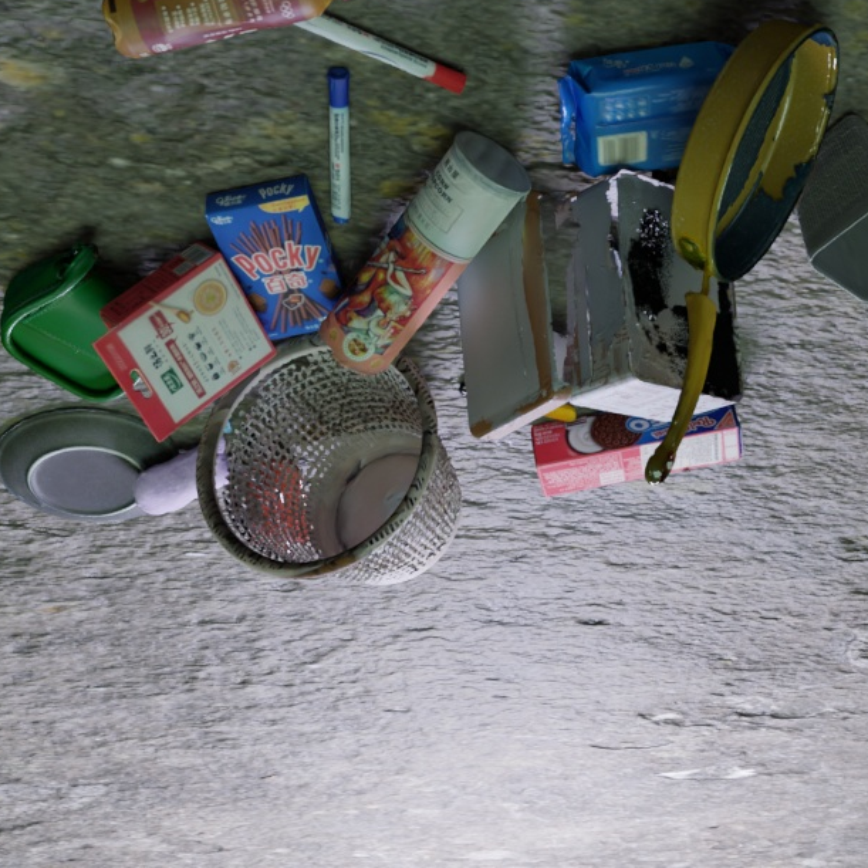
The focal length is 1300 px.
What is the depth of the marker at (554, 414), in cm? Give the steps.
Edge pixels: (457, 389), (578, 416)
Real size parallel to the image plane ~ 12.1 cm
Size in the image = sqrt((578 - 457)**2 + (416 - 389)**2) = 124 px
Distance from the camera = focal length * real size / size in the image = 1300 * 12.1 / 124 = 126.9 cm
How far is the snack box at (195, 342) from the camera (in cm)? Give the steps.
Edge pixels: (118, 384), (244, 294)
Real size parallel to the image plane ~ 12.8 cm
Size in the image = sqrt((244 - 118)**2 + (384 - 294)**2) = 155 px
Distance from the camera = focal length * real size / size in the image = 1300 * 12.8 / 155 = 107.4 cm
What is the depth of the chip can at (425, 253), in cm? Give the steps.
Edge pixels: (503, 148), (347, 368)
Real size parallel to the image plane ~ 21.9 cm
Size in the image = sqrt((503 - 347)**2 + (368 - 148)**2) = 270 px
Distance from the camera = focal length * real size / size in the image = 1300 * 21.9 / 270 = 105.4 cm
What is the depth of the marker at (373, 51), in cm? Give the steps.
Edge pixels: (308, 20), (465, 86)
Real size parallel to the image plane ~ 12.4 cm
Size in the image = sqrt((465 - 308)**2 + (86 - 20)**2) = 170 px
Distance from the camera = focal length * real size / size in the image = 1300 * 12.4 / 170 = 94.8 cm
